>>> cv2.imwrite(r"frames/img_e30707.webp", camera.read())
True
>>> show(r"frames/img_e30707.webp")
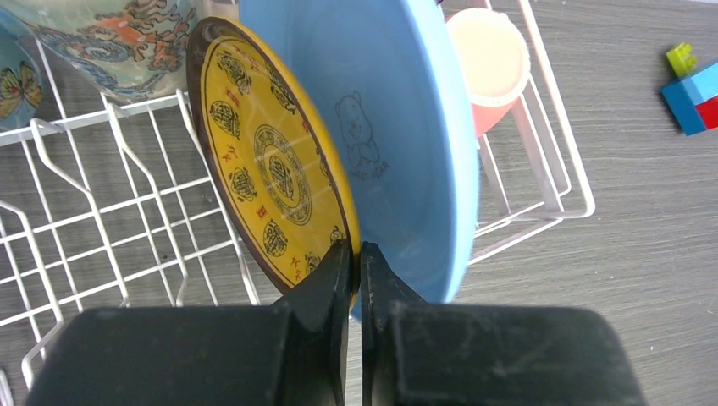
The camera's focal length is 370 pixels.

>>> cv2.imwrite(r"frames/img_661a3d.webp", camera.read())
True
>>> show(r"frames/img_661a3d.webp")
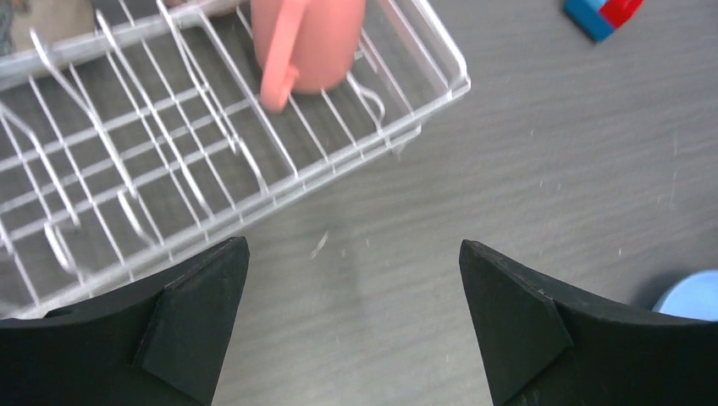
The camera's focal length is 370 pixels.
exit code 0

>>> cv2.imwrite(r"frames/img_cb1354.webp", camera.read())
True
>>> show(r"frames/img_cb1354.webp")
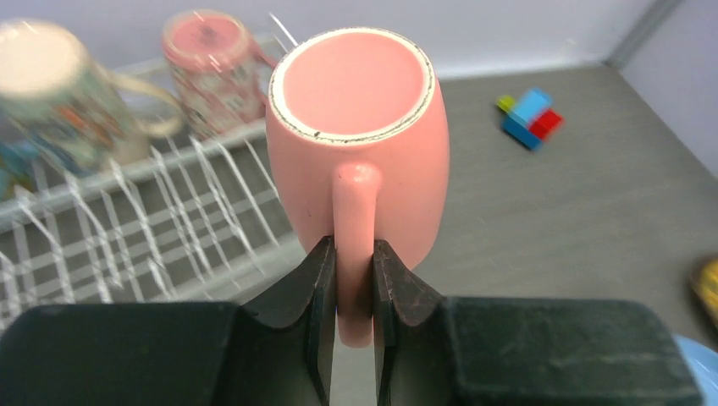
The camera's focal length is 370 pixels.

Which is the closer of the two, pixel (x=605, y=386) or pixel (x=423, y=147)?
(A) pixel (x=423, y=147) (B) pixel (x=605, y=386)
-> B
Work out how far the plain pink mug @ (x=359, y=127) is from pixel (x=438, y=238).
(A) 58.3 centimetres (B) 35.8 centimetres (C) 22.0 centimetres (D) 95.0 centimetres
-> B
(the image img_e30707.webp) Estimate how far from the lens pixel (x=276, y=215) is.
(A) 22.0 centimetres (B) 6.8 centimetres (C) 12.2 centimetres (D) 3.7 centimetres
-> A
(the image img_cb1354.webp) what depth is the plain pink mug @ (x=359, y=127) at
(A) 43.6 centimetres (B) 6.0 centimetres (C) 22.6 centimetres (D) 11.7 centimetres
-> D
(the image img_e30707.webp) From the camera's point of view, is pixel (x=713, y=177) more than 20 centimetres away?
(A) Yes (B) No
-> A
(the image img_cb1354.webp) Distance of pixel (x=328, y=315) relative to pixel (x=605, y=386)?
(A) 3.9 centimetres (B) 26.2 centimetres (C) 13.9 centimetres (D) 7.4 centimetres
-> D
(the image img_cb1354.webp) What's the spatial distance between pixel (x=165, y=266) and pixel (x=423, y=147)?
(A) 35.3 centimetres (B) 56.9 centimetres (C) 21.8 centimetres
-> A
